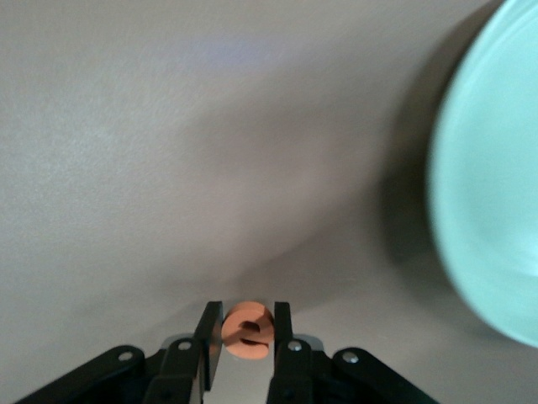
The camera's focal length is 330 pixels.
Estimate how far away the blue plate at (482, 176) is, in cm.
15.0
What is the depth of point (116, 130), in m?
0.154
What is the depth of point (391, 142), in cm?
16.1
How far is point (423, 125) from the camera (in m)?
0.159
